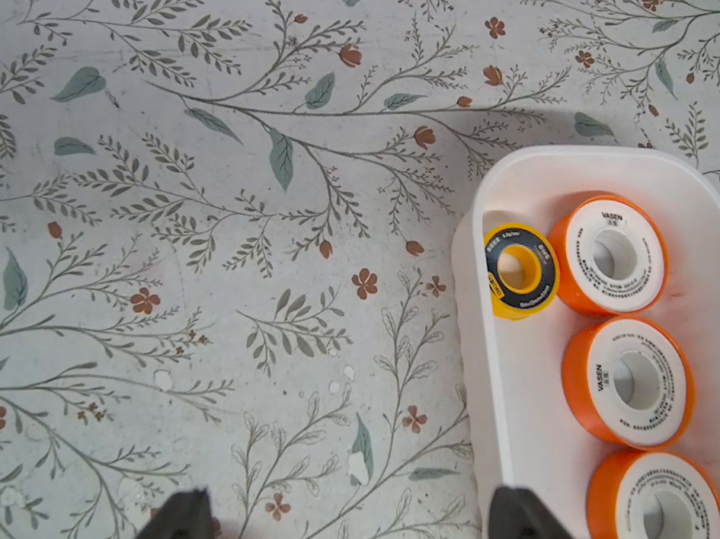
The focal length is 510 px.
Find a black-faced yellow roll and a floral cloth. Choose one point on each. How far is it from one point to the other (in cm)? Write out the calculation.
Black-faced yellow roll: at (519, 253), depth: about 32.1 cm
Floral cloth: at (103, 94), depth: about 31.1 cm
Gap in the image plane: about 27.0 cm
Depth gap = 32.1 - 31.1 = 1.0 cm
Distance = sqrt(gap in the image plane^2 + depth gap^2) = sqrt(27.0^2 + 1.0^2) = 27.0 cm
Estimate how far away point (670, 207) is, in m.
0.315
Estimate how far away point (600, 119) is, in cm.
37.1
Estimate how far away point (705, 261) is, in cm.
30.3
